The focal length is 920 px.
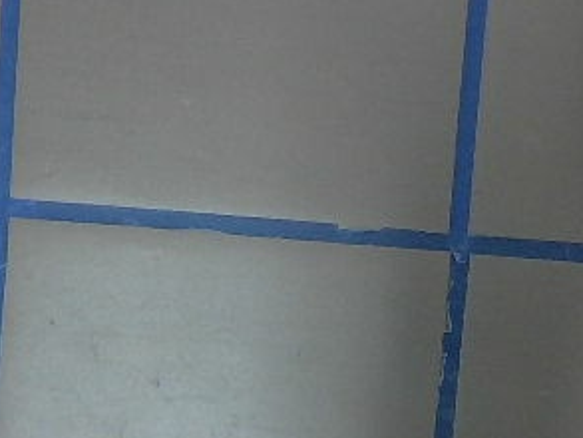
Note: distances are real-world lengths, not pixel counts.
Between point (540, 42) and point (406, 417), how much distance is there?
0.20 metres

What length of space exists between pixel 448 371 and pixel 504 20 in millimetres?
182

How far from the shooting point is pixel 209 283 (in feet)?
1.57

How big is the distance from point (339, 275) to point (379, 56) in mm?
114

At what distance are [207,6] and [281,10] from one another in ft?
0.12

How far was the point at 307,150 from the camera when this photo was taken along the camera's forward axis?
0.48 meters

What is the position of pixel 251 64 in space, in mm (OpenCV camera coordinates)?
(-20, -79, 482)

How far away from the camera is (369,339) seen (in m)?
0.48

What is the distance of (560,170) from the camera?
1.561 feet

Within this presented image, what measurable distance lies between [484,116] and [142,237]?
187 mm

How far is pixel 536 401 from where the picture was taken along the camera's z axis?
473 mm

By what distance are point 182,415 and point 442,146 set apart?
0.20 metres

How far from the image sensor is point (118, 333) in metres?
0.48

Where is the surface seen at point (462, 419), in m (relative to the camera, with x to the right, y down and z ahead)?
(0.089, 0.104, 0.473)

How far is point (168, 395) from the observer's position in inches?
18.80

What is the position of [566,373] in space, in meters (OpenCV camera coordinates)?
(0.142, 0.080, 0.472)

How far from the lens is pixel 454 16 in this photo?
47.9 centimetres

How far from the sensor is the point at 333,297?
477mm
